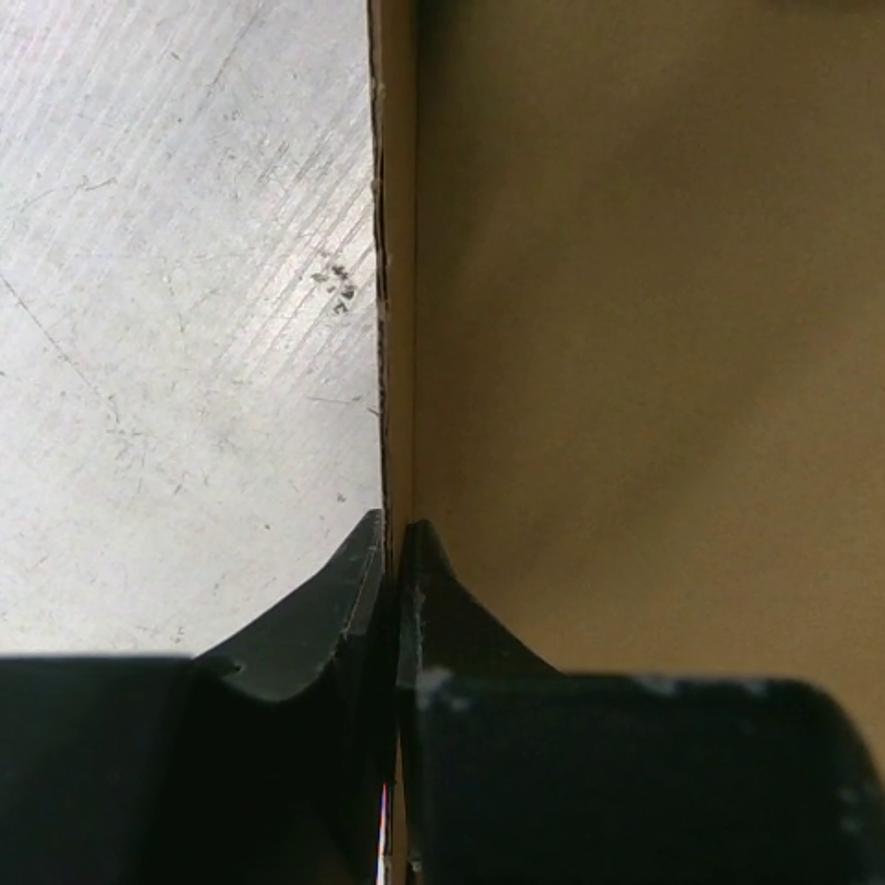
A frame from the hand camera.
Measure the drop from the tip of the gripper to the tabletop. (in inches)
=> 1.6 inches.
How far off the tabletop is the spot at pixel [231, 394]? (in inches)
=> 0.0 inches.
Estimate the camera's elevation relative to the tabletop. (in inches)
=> 6.8 inches.
